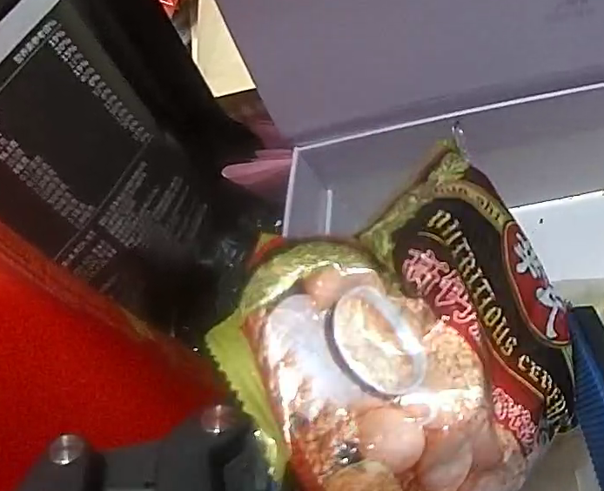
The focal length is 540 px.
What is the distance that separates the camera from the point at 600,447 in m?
0.08

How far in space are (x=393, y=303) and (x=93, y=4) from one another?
0.423ft

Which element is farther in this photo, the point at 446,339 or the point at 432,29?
the point at 432,29

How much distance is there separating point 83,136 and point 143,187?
0.03m

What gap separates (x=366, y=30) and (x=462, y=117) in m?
0.04

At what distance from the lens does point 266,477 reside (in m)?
0.07

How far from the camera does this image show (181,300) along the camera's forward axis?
0.690 feet

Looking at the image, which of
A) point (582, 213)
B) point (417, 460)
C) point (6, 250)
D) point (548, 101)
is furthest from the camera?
point (582, 213)

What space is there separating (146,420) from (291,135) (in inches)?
3.61

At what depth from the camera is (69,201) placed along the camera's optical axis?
0.16m

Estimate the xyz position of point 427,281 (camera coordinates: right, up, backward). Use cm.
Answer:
(2.0, -0.6, -8.2)

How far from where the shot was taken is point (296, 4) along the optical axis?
127 mm

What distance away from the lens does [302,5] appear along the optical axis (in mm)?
127

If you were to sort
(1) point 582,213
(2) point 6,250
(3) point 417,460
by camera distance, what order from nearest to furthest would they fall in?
(3) point 417,460, (2) point 6,250, (1) point 582,213

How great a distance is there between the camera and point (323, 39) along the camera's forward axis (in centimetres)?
13.3

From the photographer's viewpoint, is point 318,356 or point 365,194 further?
point 365,194

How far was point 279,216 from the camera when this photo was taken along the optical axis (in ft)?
0.73

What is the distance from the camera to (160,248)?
0.636 ft

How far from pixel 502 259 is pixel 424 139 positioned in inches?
2.72

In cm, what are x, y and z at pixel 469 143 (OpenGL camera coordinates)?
(4.9, 3.0, -15.0)

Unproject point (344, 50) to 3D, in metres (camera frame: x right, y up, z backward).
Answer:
(0.010, 0.051, -0.134)

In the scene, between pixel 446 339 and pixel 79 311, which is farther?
pixel 79 311
